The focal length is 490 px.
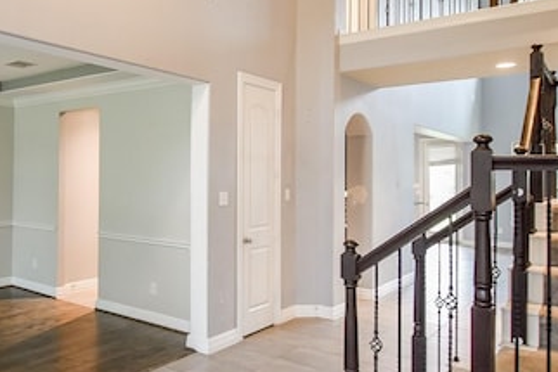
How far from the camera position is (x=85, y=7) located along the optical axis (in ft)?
9.59

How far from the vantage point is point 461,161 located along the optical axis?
34.6 ft

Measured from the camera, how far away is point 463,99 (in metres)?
9.86

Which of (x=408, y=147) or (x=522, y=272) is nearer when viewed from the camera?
(x=522, y=272)

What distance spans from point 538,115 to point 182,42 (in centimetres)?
245

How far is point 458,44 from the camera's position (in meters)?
4.92

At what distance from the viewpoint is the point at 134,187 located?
5.08m

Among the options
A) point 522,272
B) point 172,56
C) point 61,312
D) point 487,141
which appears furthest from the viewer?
point 61,312

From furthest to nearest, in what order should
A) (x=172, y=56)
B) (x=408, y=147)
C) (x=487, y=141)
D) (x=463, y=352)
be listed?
1. (x=408, y=147)
2. (x=463, y=352)
3. (x=172, y=56)
4. (x=487, y=141)

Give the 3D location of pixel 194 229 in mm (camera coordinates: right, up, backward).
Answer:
(-726, -363, -4055)

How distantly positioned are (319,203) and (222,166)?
1.43 metres

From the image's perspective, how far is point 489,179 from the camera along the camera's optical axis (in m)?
2.05

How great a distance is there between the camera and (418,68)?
5455 mm

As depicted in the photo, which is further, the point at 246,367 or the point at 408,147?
the point at 408,147

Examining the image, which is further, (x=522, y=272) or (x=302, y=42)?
(x=302, y=42)

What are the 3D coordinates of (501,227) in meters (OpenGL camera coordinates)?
(4.26, -0.82, -10.66)

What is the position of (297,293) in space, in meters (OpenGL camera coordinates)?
(0.15, -1.15, -5.35)

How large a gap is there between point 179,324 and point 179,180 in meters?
1.43

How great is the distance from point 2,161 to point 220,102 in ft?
12.4

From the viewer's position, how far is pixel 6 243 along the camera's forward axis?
616 cm

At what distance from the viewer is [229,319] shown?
4.33 meters

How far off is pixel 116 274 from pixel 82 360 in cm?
149

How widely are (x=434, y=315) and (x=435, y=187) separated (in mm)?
5655
